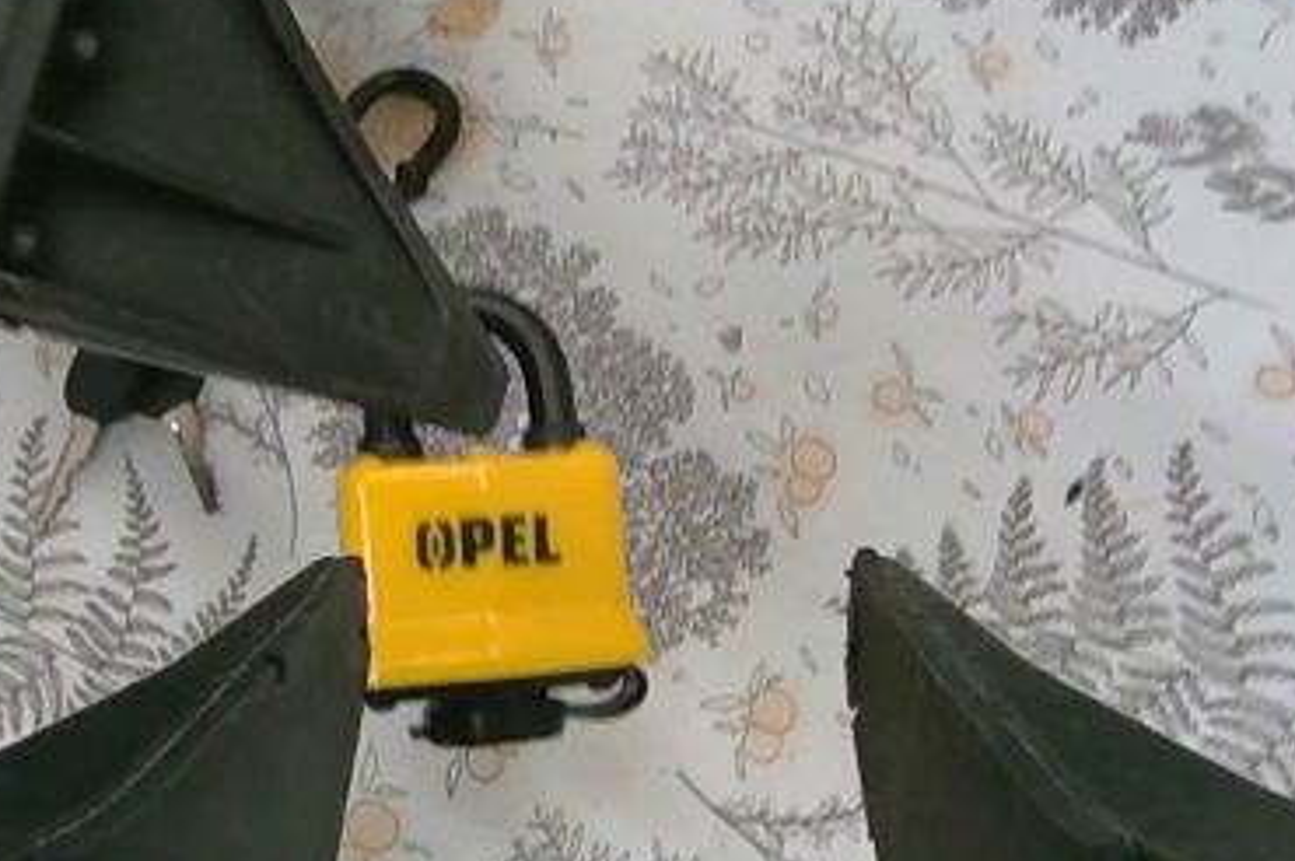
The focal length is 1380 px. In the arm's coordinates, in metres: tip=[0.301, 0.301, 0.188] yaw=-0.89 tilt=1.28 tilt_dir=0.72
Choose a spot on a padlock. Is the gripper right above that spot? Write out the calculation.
Padlock: at (495, 558)
Going straight down, the gripper lands at: (728, 799)
Offset right in the picture ≈ -0.025 m
Offset up in the picture ≈ 0.022 m
Picture right, in the arm's axes = (cos(yaw), sin(yaw)) = (cos(-0.89), sin(-0.89)) = (0.629, -0.777)
Picture up, in the arm's axes = (-sin(yaw), cos(yaw)) = (0.777, 0.629)
Move = offset right × picture right + offset up × picture up = -0.025 × (0.629, -0.777) + 0.022 × (0.777, 0.629) = (0.001, 0.033) m
New position = tip + move = (0.301, 0.301) + (0.001, 0.033) = (0.302, 0.334) m
Length of the move = √(0.001² + 0.033²) = 0.033 m
Lined up (within 0.02 m)? 0.033 ≥ 0.02, so no
